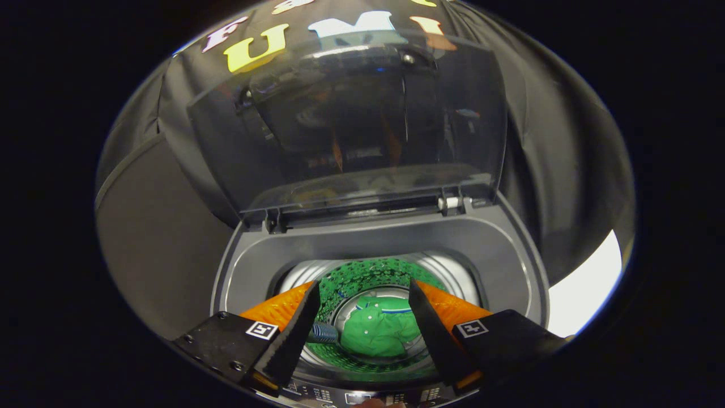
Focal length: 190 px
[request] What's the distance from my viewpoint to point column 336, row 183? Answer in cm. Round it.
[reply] ~19 centimeters
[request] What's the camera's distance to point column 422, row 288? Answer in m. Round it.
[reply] ~0.12 meters
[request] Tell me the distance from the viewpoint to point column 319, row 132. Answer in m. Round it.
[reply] ~0.16 meters
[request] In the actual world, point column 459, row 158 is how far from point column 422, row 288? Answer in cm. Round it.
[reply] ~15 centimeters
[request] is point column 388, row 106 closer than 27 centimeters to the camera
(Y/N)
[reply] Y
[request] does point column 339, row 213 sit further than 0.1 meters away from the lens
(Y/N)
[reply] Y
